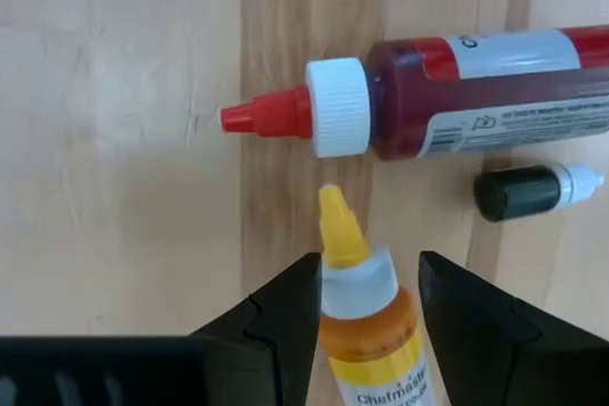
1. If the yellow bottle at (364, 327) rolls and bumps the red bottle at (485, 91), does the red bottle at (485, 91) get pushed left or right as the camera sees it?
Right
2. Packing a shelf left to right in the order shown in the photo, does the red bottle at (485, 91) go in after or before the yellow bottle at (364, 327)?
After
